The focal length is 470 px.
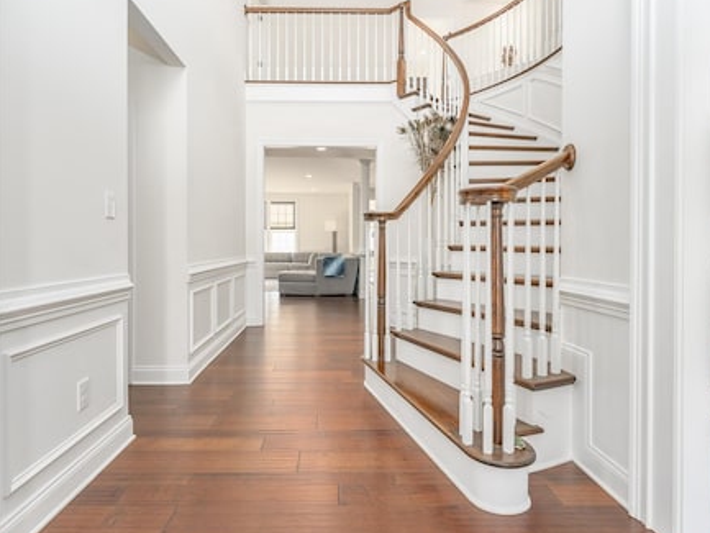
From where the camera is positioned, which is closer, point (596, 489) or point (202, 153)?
point (596, 489)

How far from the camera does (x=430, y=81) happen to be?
205 inches

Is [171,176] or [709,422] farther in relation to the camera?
[171,176]

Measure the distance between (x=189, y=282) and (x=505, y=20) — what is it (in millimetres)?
5052

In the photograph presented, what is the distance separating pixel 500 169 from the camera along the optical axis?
4548 millimetres

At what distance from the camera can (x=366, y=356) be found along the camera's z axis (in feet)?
10.3

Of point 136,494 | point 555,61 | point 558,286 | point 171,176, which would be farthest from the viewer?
point 555,61

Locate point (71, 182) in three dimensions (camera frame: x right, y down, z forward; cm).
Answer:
(-110, -33, 175)

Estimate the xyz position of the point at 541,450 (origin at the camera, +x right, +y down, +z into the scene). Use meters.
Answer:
(0.78, 0.76, 2.03)

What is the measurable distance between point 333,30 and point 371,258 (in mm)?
4701

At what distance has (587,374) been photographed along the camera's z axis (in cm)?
196

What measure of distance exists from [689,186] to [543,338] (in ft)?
2.82

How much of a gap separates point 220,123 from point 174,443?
2806mm

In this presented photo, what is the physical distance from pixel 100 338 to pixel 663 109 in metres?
2.30

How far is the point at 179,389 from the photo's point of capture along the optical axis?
3.03 metres

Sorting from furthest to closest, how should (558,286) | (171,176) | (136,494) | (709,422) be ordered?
(171,176) → (558,286) → (136,494) → (709,422)

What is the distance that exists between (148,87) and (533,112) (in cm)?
413

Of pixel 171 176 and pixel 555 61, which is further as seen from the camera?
pixel 555 61

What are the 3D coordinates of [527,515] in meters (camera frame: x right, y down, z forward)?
(0.60, 0.87, 1.70)

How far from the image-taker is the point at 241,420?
2.52 meters

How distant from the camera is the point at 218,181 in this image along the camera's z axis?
398 centimetres

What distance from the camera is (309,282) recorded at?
8.53 m

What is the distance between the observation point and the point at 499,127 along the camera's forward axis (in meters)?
5.45
